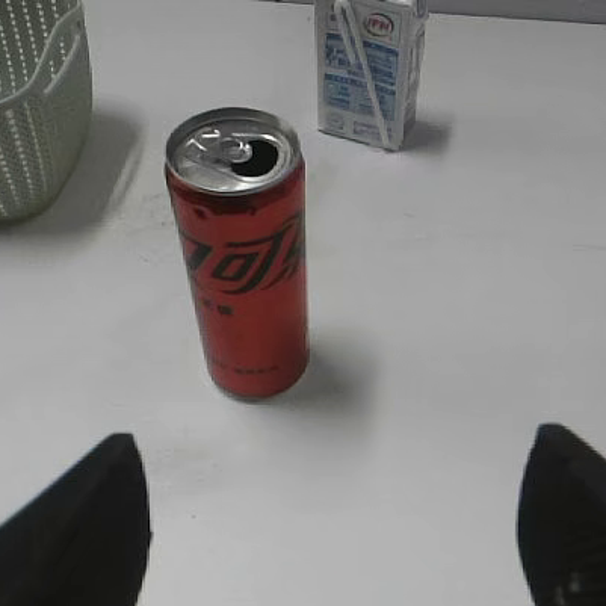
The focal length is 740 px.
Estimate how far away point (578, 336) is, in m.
0.403
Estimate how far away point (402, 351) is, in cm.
39.5
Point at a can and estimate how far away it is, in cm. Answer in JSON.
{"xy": [233, 159], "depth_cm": 27.9}
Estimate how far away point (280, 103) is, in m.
0.547
